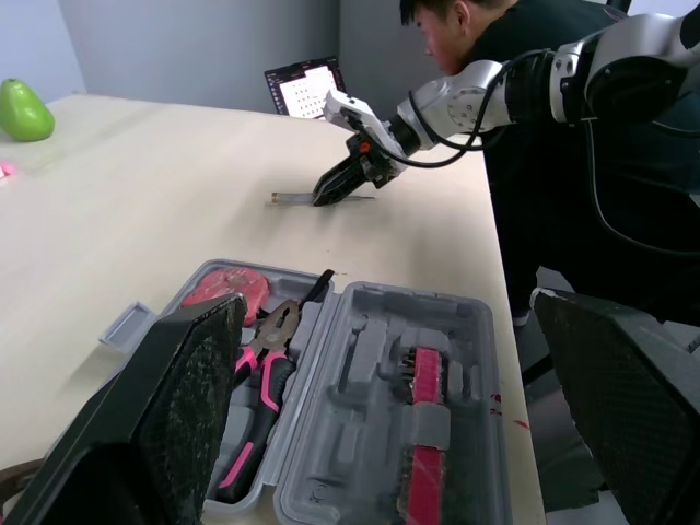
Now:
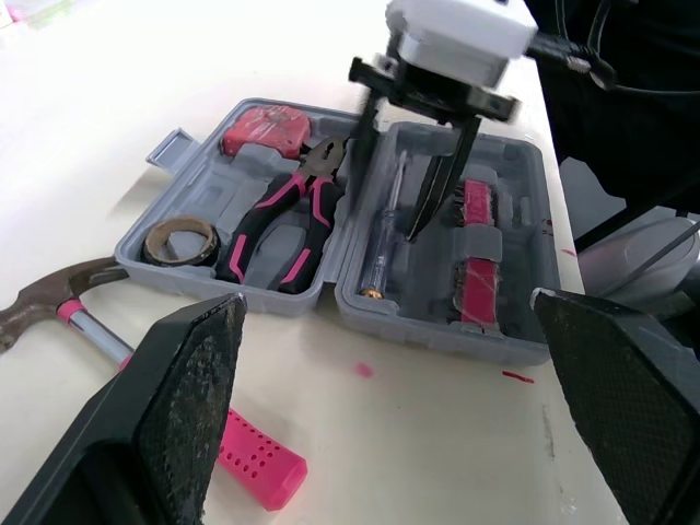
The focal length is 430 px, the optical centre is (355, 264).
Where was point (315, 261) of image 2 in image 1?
[258, 457]
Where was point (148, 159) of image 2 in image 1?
[101, 338]
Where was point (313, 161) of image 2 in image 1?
[267, 331]
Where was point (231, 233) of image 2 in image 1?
hidden
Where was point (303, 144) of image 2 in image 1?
[260, 310]
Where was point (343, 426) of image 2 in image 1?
out of view
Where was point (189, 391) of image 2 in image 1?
on the gripper
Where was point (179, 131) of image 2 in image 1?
[137, 305]
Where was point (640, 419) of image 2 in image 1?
on the gripper
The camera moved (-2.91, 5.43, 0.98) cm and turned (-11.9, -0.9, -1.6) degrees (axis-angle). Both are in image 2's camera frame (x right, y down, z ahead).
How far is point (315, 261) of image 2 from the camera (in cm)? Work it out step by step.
Match in image 1: (258, 457)
Lens distortion: small
With the camera's turn undone = (258, 457) rotated by (11.9, 0.9, 1.6) degrees = (267, 355)
Disparity in y = 355 − 261 = 94 px
Pixels from centre = 355 − 264 = 91 px
Depth = (focal length × move down − pixels from centre × move ahead) ÷ disparity = (430 × 5.43 − 91 × 0.98) ÷ 94 = (2334.9 − 89.18) ÷ 94 = 2245.72 ÷ 94 = 23.9 cm
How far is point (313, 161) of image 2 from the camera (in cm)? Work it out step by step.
Match in image 1: (267, 331)
Lens distortion: small
With the camera's turn undone = (267, 331) rotated by (11.9, 0.9, 1.6) degrees = (274, 239)
Disparity in y = 239 − 161 = 78 px
Pixels from centre = 239 − 264 = -25 px
Depth = (focal length × move down − pixels from centre × move ahead) ÷ disparity = (430 × 5.43 − (-25) × 0.98) ÷ 78 = (2334.9 − (-24.5)) ÷ 78 = 2359.4 ÷ 78 = 30.2 cm
